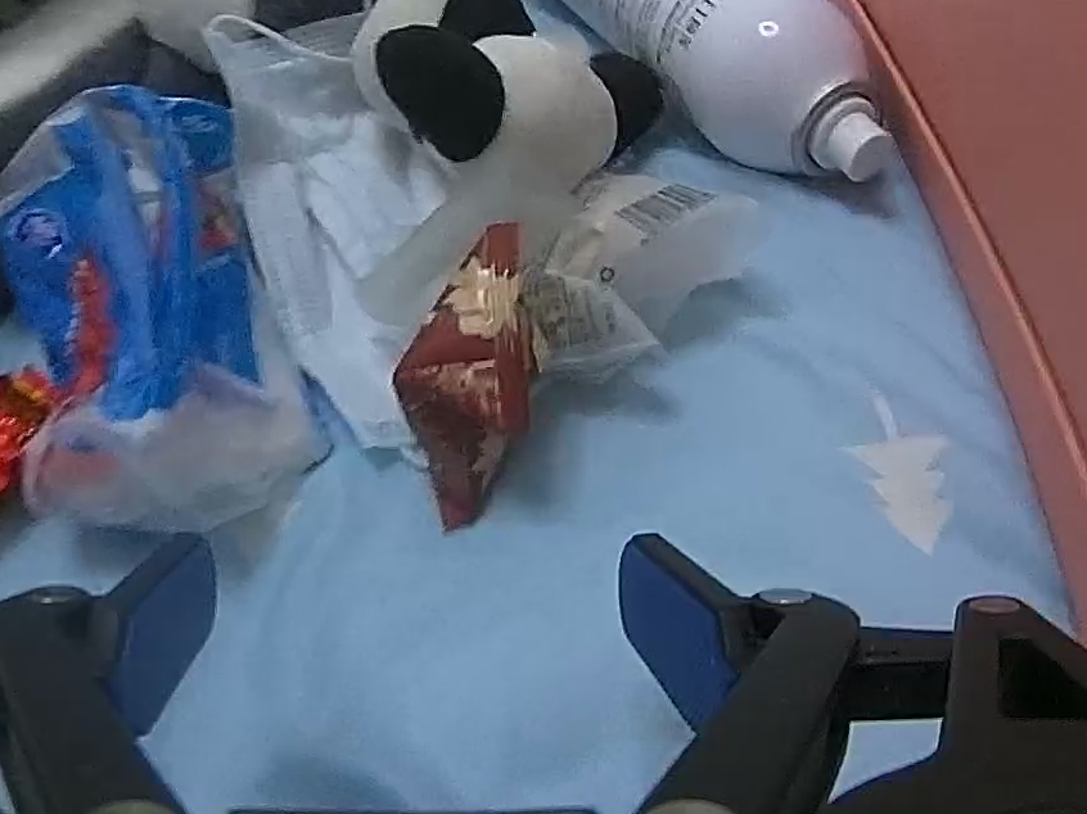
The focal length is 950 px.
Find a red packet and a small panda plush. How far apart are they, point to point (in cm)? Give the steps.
Red packet: at (469, 379), depth: about 21.8 cm
Small panda plush: at (476, 71), depth: about 25.5 cm
Offset across the image: about 8.2 cm
Depth offset = 25.5 - 21.8 = 3.7 cm
Distance = sqrt(offset across the image^2 + depth offset^2) = sqrt(8.2^2 + 3.7^2) = 9.0 cm
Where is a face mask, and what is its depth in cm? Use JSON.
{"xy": [320, 173], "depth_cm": 33.1}
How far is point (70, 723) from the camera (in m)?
0.068
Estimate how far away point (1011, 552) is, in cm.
17.4
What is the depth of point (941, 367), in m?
0.211
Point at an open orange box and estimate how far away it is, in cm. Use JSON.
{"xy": [1041, 45], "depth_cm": 14.0}
